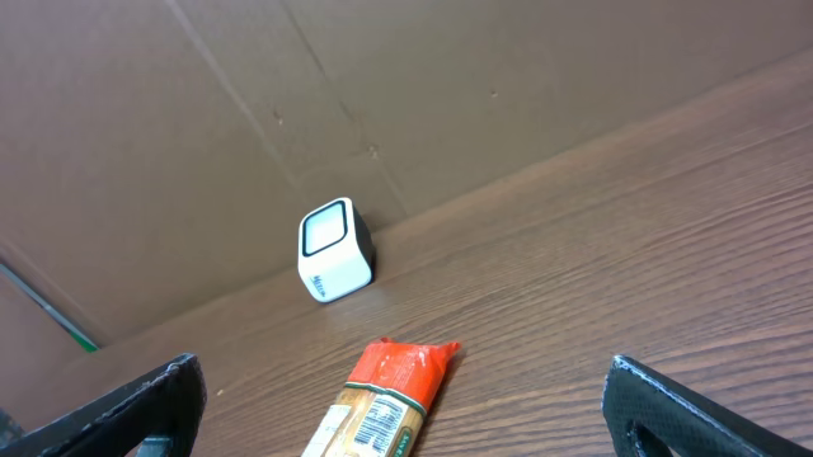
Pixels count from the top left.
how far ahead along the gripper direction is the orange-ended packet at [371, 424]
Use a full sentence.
The fingertips would draw even with the orange-ended packet at [371, 424] after a forward move of 13.6 cm.
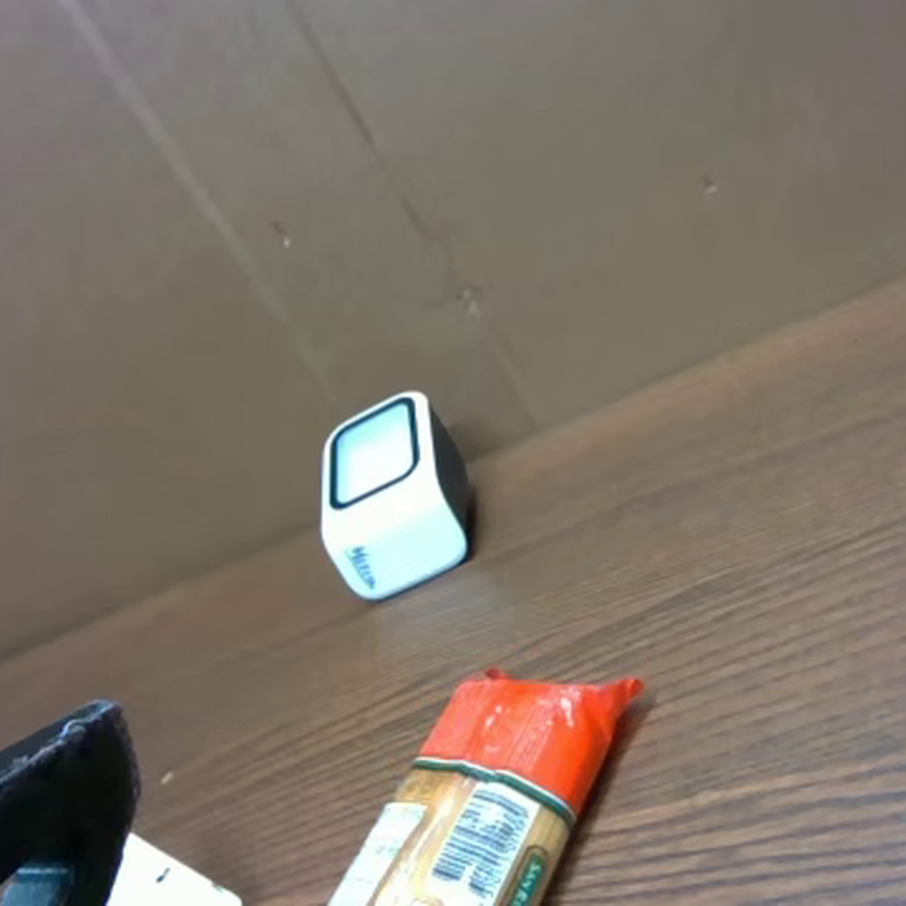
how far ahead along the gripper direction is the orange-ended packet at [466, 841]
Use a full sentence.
The fingertips would draw even with the orange-ended packet at [466, 841] after a forward move of 13.5 cm.
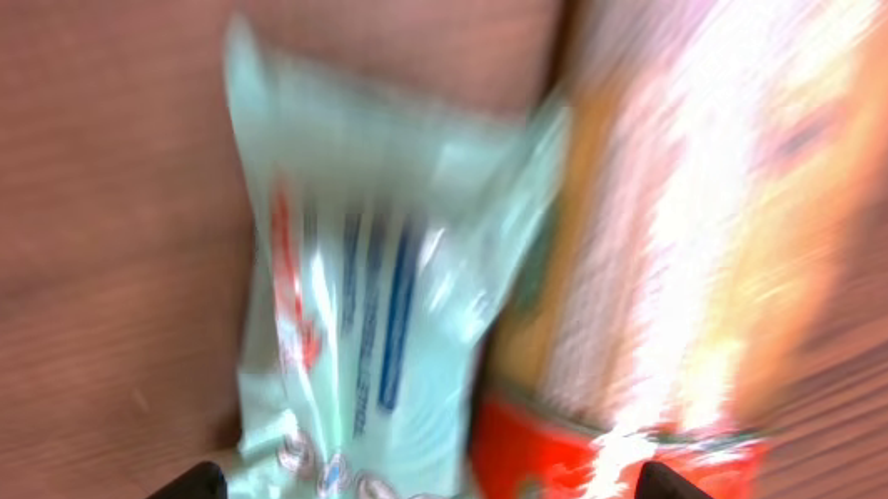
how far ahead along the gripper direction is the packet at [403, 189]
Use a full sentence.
The fingertips would draw even with the packet at [403, 189] after a forward move of 4.7 cm.
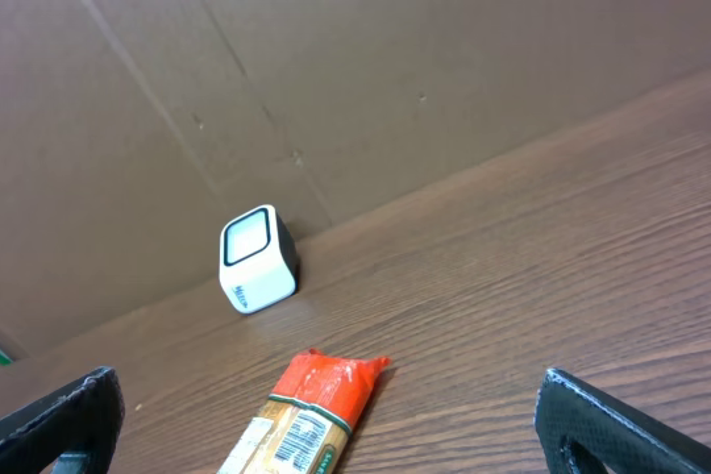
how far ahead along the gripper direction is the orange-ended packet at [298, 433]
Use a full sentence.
The fingertips would draw even with the orange-ended packet at [298, 433] after a forward move of 14.1 cm.
